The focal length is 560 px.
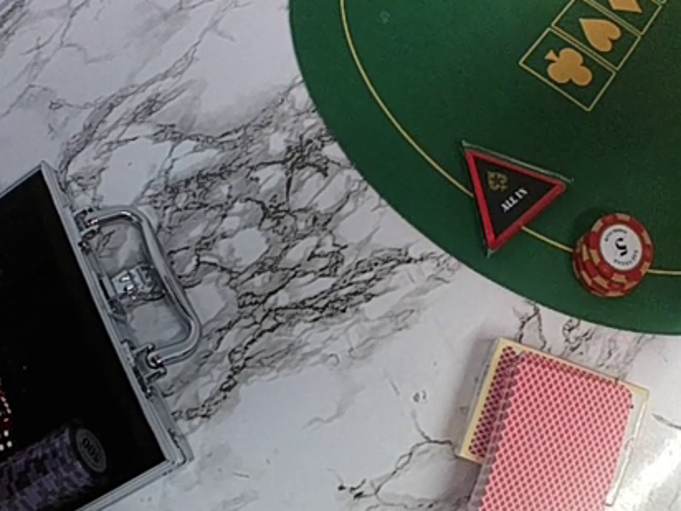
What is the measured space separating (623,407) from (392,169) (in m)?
0.185

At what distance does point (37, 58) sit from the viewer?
38.2 centimetres

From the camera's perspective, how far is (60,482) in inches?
9.86

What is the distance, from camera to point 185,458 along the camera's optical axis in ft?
0.928

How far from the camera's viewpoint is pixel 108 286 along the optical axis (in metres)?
0.298

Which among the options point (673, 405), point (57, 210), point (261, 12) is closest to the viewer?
point (673, 405)

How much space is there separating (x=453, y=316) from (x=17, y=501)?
26.5cm

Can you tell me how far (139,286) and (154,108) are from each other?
4.91 inches

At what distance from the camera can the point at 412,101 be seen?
339 mm

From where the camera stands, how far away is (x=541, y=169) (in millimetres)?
315

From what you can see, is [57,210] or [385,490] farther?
[57,210]

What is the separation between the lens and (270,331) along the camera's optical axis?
1.008 ft

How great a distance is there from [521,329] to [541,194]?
8.0 cm

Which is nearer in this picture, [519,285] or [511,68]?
[519,285]

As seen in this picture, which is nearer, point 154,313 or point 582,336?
point 582,336

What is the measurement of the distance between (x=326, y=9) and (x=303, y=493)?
31.2cm

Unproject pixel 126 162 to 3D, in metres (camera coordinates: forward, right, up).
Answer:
(0.346, -0.140, 0.062)

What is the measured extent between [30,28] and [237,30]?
7.47 inches

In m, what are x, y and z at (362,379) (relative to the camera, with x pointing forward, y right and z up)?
(0.296, 0.012, -0.067)

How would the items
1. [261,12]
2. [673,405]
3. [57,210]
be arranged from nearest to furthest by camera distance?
[673,405] < [57,210] < [261,12]

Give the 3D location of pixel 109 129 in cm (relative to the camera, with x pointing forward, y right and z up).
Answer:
(35.4, -15.7, 8.8)

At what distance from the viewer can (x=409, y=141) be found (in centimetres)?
33.1

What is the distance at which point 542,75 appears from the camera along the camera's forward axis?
0.338 metres
